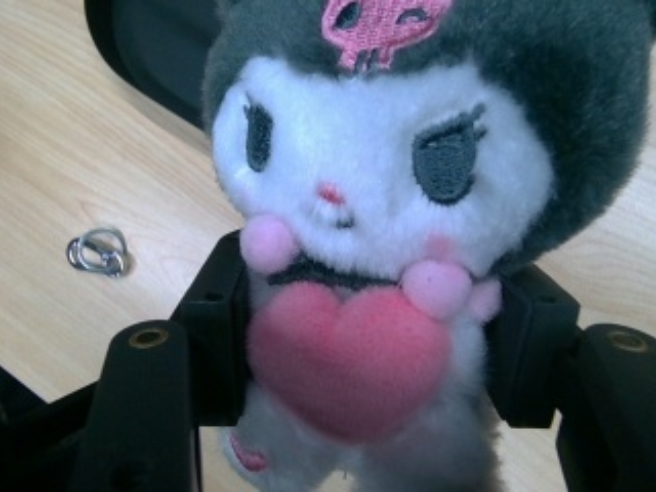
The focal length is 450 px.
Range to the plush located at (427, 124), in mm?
The plush located at (427, 124) sits about 64 millimetres away.
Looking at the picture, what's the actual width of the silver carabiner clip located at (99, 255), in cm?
roughly 3.1 centimetres
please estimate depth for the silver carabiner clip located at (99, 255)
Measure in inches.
About 12.5 inches.
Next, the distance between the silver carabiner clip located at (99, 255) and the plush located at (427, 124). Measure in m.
0.307 metres or so.
